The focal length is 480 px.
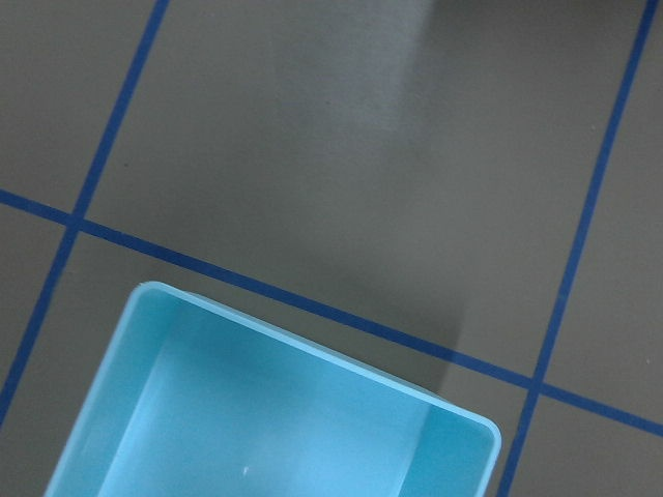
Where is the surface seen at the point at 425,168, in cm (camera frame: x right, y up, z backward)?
(8.1, 6.8, -41.4)

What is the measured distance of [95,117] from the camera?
391 millimetres

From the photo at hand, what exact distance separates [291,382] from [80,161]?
25.0 centimetres

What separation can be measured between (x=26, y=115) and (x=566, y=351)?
0.49 meters

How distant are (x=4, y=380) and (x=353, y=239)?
0.982 feet

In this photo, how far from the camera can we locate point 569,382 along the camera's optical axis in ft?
1.36

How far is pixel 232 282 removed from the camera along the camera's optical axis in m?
0.39

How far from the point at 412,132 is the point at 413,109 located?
0.066 feet

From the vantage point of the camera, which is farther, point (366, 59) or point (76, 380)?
point (366, 59)

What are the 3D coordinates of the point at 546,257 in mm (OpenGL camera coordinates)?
(189, -9, -419)

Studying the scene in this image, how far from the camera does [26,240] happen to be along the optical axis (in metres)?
0.38

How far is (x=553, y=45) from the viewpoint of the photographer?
16.96 inches

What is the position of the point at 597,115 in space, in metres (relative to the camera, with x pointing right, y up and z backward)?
(0.240, 0.119, -0.431)

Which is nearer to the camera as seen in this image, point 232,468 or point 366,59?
point 232,468

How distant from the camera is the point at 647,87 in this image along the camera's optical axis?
17.19 inches

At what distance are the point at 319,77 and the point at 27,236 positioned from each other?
27.2 centimetres

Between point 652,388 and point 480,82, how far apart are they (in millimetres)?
312

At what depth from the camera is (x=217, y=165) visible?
0.40 meters

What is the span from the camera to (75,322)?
1.251 ft

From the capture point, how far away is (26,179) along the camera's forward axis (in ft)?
1.26
